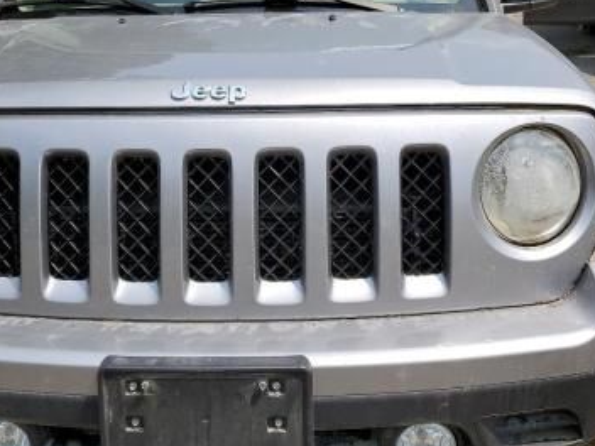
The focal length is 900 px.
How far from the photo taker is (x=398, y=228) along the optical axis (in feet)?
6.14

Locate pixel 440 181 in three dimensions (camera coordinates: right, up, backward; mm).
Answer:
(302, 88, -1922)

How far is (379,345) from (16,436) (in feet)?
2.76

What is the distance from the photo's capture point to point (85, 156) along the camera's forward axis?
1.85 metres

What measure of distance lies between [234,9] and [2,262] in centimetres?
122

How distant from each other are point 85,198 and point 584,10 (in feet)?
28.1

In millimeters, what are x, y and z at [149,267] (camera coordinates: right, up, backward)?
(-320, -97, -1922)

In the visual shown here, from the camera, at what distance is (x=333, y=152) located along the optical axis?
6.10 feet

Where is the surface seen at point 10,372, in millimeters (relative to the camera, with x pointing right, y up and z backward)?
(-590, -308, -1821)

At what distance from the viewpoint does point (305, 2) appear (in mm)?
2808

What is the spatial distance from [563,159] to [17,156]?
118 cm

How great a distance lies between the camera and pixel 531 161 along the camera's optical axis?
6.43 ft

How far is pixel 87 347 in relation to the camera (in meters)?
1.83

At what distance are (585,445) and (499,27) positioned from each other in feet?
3.93

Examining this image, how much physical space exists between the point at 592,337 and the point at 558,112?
0.48 metres

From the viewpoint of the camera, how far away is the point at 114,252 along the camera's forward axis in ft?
6.15

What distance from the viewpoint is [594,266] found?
6.54 ft

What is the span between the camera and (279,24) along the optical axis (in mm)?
2496
